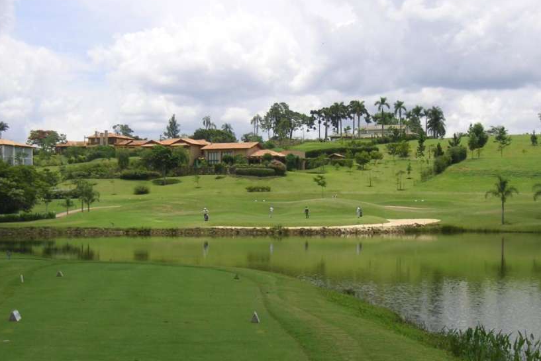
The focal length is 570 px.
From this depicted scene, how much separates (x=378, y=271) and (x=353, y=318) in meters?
15.3

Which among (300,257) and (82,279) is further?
(300,257)

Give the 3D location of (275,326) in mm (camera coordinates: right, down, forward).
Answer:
(130, 4030, 15820)

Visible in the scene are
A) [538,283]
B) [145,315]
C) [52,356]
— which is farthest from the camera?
[538,283]

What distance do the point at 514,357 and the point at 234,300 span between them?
29.6 ft

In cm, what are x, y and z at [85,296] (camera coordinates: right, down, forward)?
(-619, 388, 1934)

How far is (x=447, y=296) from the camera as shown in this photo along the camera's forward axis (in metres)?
26.1

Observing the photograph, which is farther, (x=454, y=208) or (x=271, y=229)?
(x=454, y=208)

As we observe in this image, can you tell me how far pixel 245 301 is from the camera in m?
19.7

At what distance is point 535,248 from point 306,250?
1853 cm

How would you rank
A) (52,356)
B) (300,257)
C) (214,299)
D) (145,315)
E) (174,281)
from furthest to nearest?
(300,257), (174,281), (214,299), (145,315), (52,356)

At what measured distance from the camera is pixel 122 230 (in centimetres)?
6183

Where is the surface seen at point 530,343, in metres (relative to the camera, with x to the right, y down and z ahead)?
(7.83, 4.90, 16.97)

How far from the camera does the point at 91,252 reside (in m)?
46.2

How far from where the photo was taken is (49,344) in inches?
507

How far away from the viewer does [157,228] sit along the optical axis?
61.7m

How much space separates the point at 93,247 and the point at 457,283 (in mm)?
32365

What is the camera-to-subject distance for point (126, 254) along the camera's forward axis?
44225 mm

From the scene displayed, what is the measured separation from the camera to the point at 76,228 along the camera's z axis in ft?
204

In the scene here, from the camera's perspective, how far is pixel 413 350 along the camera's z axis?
14977 millimetres

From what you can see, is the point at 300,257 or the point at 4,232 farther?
the point at 4,232

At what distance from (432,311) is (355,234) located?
35950 mm

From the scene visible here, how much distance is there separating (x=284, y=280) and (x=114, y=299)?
32.8 feet
